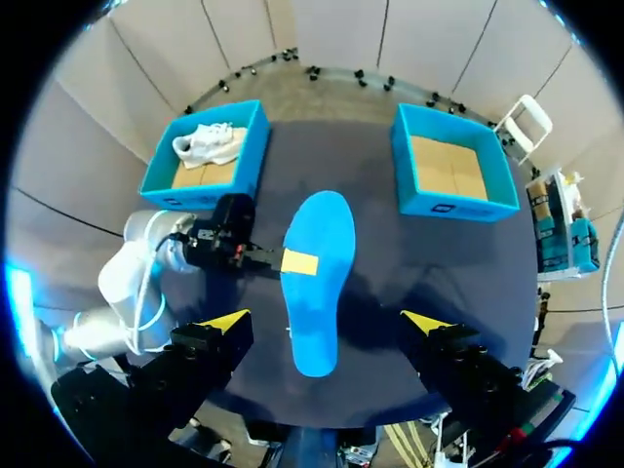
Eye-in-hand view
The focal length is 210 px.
the camera and point (422,194) less than 79 cm apart?
a. Yes
b. No
a
What is the distance between the camera and point (301,365)?
a. 14.3 cm
b. 8.2 cm
c. 43.9 cm
d. 25.1 cm
d
How much distance separates the camera from point (250,175)?
a. 50.6 cm
b. 77.1 cm
a
Which of point (359,207) or point (324,245) is the shorter distance from the camera?
a. point (359,207)
b. point (324,245)
b
How much distance lies between point (324,245) and the insole at (317,279), point to point?
a. 4.2 cm
b. 7.5 cm
a
Which one is deeper in the image, point (327,196) or the insole at (317,279)?
a. the insole at (317,279)
b. point (327,196)
b
Depth of point (210,267) from the viewer?
a. 2.5 cm
b. 11.0 cm
c. 5.2 cm
d. 23.1 cm
d
